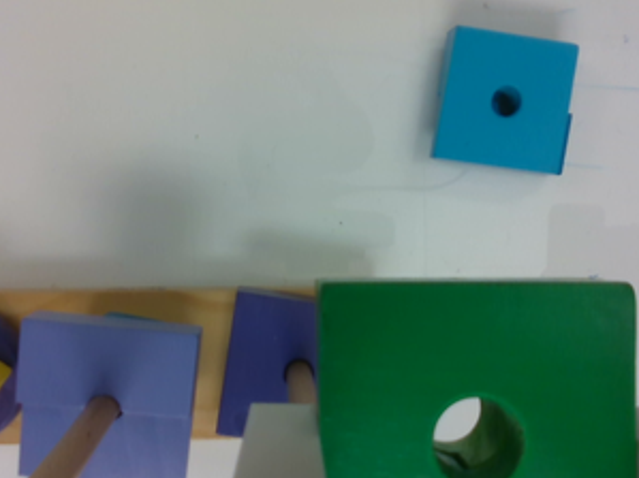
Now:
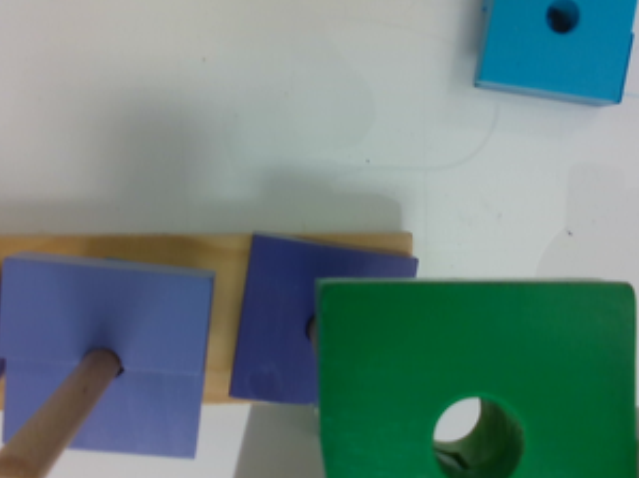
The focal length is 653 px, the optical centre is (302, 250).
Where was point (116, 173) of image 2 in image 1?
[119, 235]
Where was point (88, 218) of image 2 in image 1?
[95, 274]
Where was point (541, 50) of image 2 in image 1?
[489, 130]
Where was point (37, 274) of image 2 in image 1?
[50, 332]
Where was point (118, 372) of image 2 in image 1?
[118, 415]
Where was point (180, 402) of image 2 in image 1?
[171, 441]
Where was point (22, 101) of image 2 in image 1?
[38, 173]
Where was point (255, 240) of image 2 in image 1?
[239, 295]
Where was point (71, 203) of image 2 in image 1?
[80, 261]
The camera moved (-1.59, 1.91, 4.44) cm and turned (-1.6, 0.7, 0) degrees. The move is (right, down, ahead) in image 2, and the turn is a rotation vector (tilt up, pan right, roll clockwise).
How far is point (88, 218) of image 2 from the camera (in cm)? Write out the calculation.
Match in image 1: (95, 274)
Lens distortion: small
With the camera's turn undone = (95, 274) rotated by (1.6, -0.7, 0) degrees = (86, 256)
Disparity in y = 256 − 218 = 38 px
Pixels from centre = 256 − 250 = 6 px
Depth = (focal length × move down − pixels from centre × move ahead) ÷ disparity = (653 × 1.91 − 6 × 4.44) ÷ 38 = (1247.23 − 26.64) ÷ 38 = 1220.59 ÷ 38 = 32.1 cm
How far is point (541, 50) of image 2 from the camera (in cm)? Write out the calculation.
Match in image 1: (489, 130)
Lens distortion: small
With the camera's turn undone = (489, 130) rotated by (1.6, -0.7, 0) degrees = (481, 111)
Disparity in y = 111 − 50 = 61 px
Pixels from centre = 111 − 250 = -139 px
Depth = (focal length × move down − pixels from centre × move ahead) ÷ disparity = (653 × 1.91 − (-139) × 4.44) ÷ 61 = (1247.23 − (-617.16)) ÷ 61 = 1864.39 ÷ 61 = 30.6 cm
